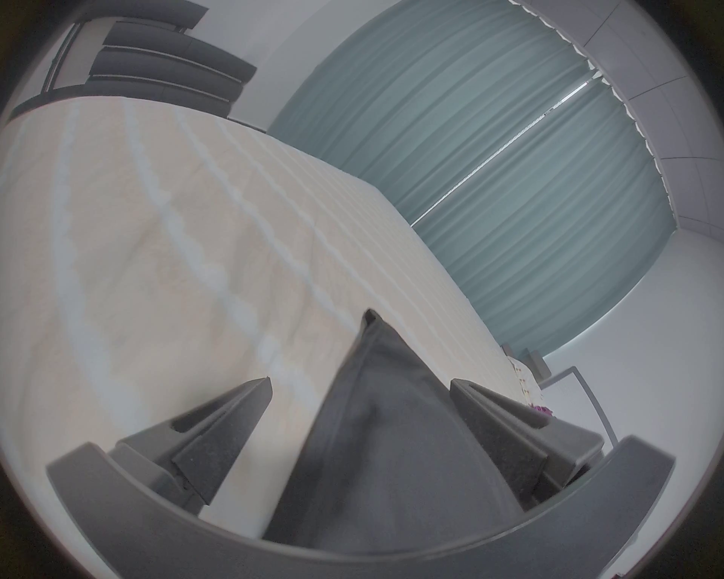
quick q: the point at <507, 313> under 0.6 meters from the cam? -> No.
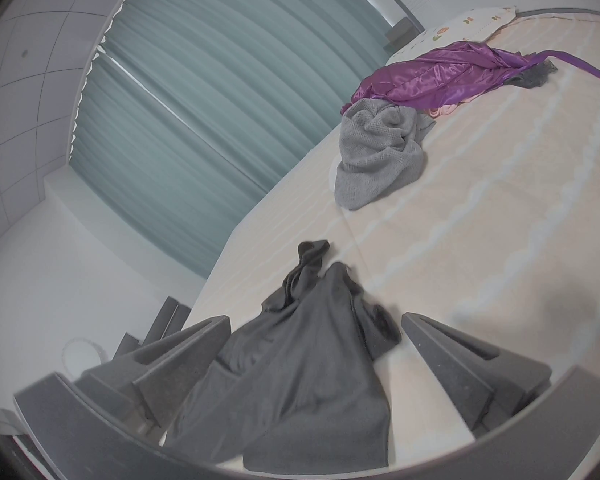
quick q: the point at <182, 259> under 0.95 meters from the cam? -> No.
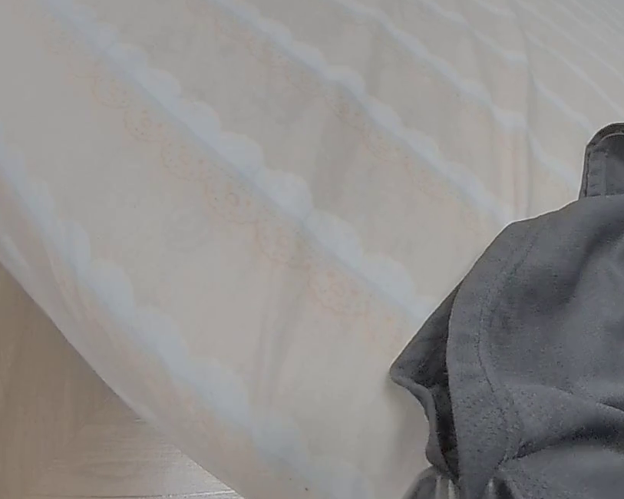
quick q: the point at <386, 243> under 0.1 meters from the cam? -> No.
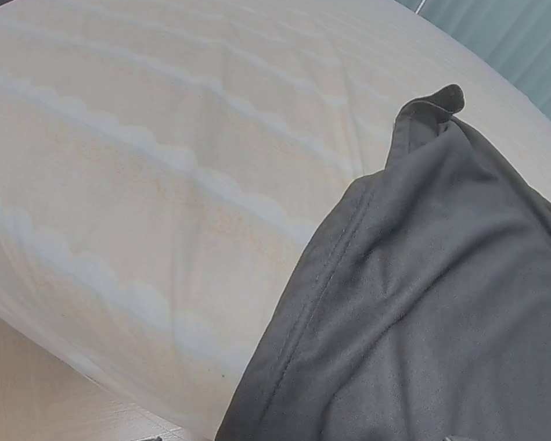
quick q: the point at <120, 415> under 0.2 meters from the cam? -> No.
